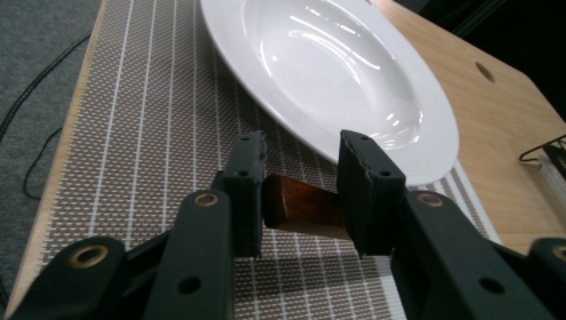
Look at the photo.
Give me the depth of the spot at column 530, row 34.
1.267 meters.

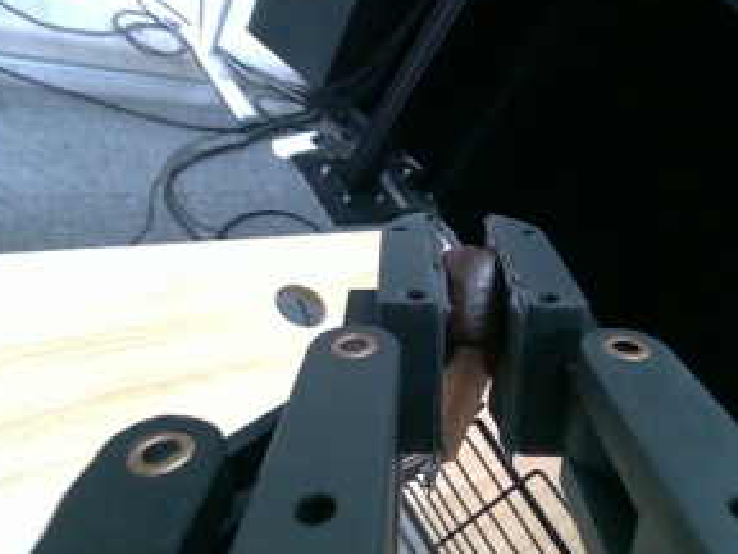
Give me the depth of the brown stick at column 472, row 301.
0.097 meters.

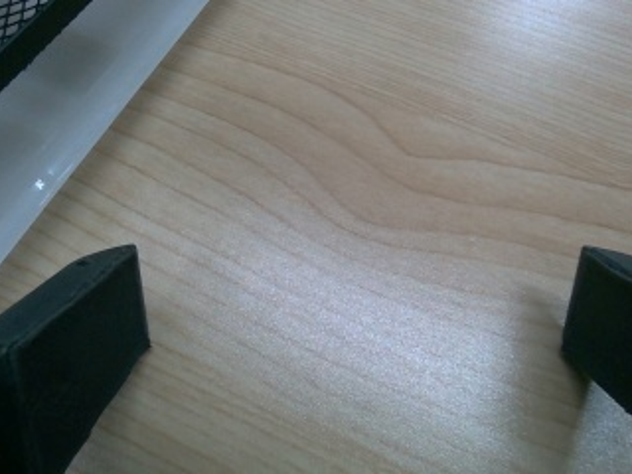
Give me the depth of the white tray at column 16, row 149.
0.148 meters.

